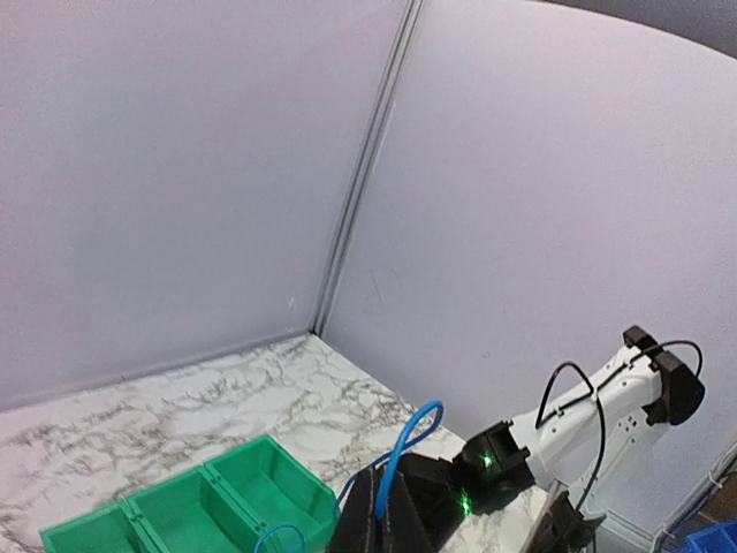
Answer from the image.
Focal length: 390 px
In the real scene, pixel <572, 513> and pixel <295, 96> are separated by 87.2 centimetres, point to point.
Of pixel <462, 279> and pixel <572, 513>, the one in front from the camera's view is pixel <572, 513>.
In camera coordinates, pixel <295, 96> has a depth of 69.2 centimetres.
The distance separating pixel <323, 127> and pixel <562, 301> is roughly 61.0 centimetres.
